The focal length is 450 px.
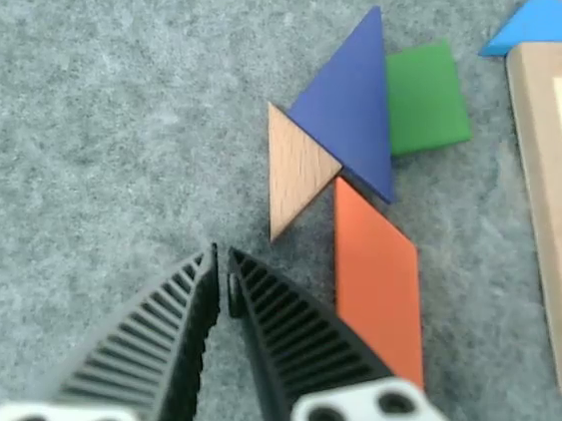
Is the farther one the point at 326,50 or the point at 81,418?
the point at 326,50

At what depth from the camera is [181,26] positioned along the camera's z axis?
0.156 m

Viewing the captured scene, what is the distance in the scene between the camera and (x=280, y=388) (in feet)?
0.259

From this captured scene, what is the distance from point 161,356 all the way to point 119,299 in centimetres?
5.4

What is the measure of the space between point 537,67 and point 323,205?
0.276 ft

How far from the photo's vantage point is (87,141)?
0.142 m

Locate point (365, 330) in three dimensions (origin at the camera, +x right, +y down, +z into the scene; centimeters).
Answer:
(2.3, 3.3, 12.6)

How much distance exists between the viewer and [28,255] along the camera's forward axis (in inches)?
5.28

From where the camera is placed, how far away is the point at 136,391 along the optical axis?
0.078 metres

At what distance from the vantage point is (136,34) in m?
0.151

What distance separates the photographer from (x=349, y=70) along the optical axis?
0.137 metres

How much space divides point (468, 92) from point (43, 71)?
0.466 ft

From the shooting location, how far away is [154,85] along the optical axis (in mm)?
148

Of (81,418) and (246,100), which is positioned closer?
(81,418)

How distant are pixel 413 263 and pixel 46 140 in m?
0.119

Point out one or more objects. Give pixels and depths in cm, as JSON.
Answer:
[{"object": "green square", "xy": [425, 98], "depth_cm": 14.5}, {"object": "orange parallelogram", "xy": [375, 277], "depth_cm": 13.0}, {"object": "light blue triangle", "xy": [535, 22], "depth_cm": 15.8}, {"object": "dark blue triangle", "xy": [351, 117], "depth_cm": 13.7}, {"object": "wooden triangle", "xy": [295, 167], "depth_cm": 13.6}]

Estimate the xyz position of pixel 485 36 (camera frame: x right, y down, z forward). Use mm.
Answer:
(71, -61, 162)
